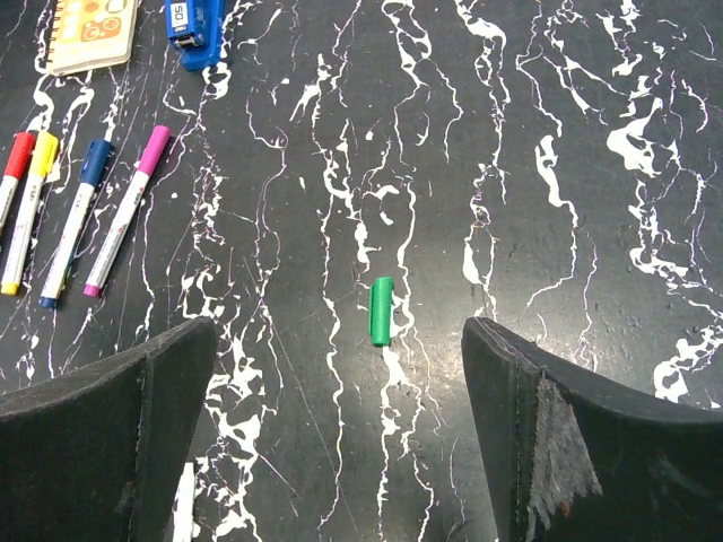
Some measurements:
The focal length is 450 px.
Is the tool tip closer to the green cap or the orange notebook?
the green cap
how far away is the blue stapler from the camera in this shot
34.6 centimetres
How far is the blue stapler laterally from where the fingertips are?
11.8 centimetres to the left
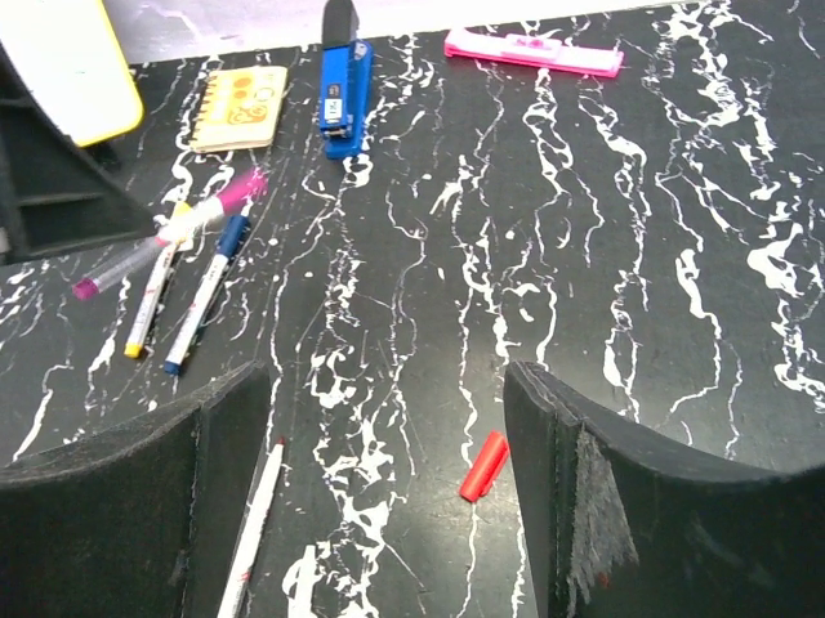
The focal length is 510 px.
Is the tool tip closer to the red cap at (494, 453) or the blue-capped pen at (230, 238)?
the red cap
